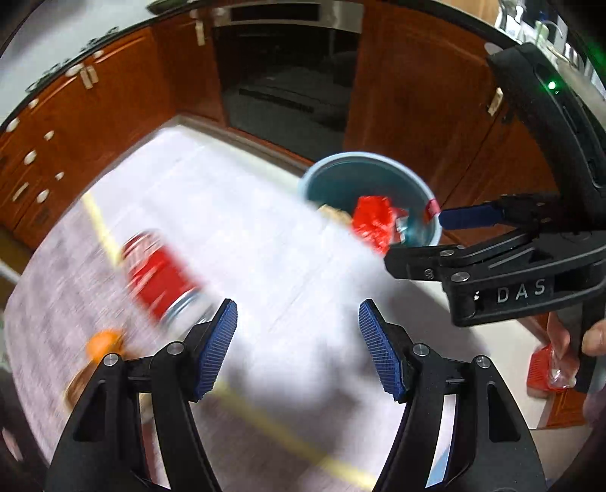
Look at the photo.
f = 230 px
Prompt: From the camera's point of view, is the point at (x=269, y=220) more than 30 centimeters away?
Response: no

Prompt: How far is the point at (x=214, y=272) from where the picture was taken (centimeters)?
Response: 22.2

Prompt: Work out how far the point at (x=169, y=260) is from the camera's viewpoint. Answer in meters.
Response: 0.175

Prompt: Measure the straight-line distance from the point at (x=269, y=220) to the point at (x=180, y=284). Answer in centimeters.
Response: 12.2

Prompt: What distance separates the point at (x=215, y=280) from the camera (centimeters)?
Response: 21.8

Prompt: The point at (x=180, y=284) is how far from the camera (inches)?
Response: 6.4

